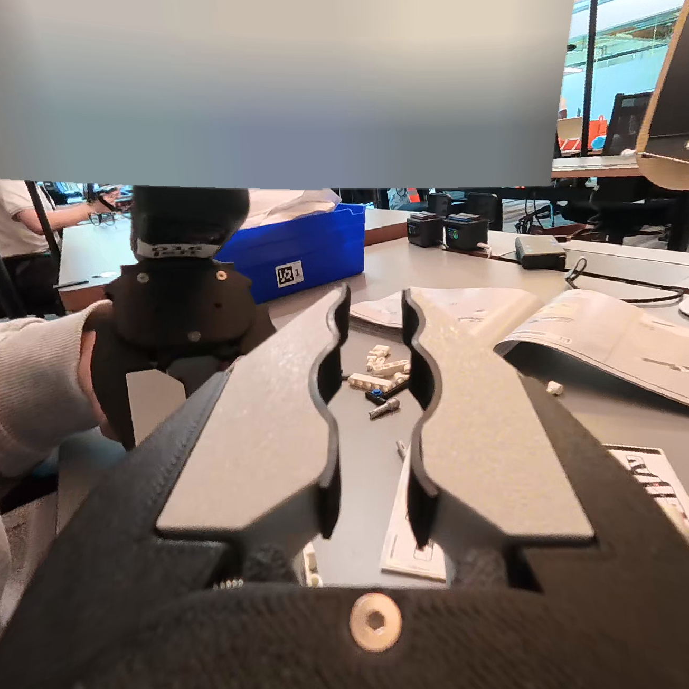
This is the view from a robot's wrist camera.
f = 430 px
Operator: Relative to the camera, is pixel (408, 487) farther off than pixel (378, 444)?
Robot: No.
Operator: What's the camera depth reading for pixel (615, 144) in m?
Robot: 2.25 m.
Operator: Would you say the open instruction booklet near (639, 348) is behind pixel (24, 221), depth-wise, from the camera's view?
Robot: No.
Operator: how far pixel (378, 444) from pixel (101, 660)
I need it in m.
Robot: 0.23 m.
